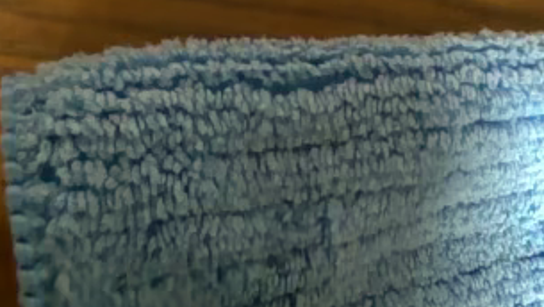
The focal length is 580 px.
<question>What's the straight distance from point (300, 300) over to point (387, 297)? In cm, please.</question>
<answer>approximately 1.6 centimetres</answer>
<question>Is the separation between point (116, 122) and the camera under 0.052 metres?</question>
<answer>nope</answer>
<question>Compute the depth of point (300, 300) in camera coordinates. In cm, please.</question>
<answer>approximately 9.3 centimetres</answer>
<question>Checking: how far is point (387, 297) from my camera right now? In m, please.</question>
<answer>approximately 0.098 metres</answer>
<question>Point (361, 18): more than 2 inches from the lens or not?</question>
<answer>yep</answer>
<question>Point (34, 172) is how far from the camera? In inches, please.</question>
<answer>approximately 3.3 inches</answer>
